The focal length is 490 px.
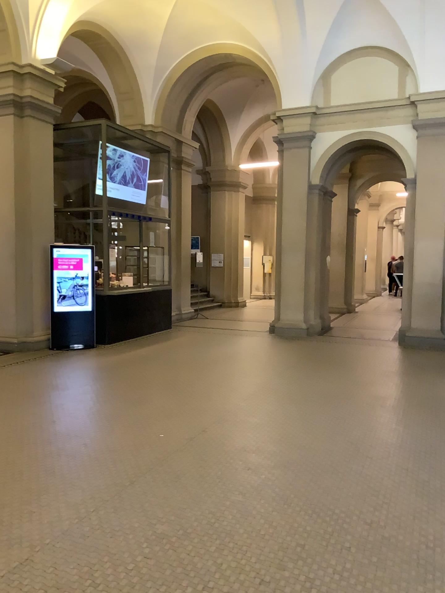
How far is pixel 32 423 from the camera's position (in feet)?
14.9

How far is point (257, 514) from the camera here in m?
3.06

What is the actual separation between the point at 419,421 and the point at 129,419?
8.99 feet

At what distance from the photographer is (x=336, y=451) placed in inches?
158

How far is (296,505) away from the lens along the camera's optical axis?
10.4 ft

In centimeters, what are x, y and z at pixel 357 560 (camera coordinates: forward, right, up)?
(260, 72, -143)

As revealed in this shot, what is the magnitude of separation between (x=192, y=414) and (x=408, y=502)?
2.23m

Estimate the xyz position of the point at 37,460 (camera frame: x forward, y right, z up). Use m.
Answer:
(3.76, -1.41, -1.31)

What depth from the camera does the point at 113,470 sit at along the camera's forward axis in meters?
3.62

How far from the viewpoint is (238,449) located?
4.04 m

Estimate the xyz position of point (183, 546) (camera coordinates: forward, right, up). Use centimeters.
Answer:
(271, -21, -141)

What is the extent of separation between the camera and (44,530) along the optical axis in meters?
2.82

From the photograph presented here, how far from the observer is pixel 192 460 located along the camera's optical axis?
3.81 meters

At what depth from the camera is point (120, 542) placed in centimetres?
274
